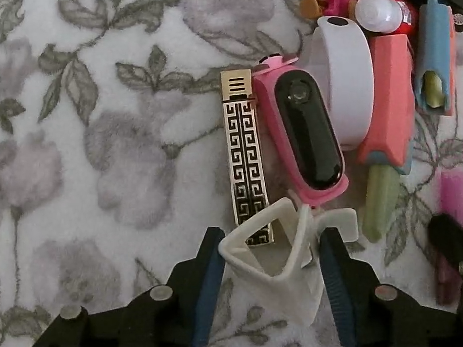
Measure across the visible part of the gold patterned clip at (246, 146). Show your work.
Real size ≈ 1.4 cm
Edges: (227, 148), (259, 145)
Apparent size = √((259 − 227)² + (148 − 145)²) = 32 px
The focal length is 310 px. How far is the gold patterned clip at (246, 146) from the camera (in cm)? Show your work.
Distance = focal length × real size / apparent size = 310 × 1.4 / 32 = 13.6 cm
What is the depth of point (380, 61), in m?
0.136
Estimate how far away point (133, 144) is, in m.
0.144
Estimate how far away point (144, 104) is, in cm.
14.8
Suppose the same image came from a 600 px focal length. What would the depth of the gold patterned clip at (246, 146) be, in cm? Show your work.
Distance = focal length × real size / apparent size = 600 × 1.4 / 32 = 26.2 cm
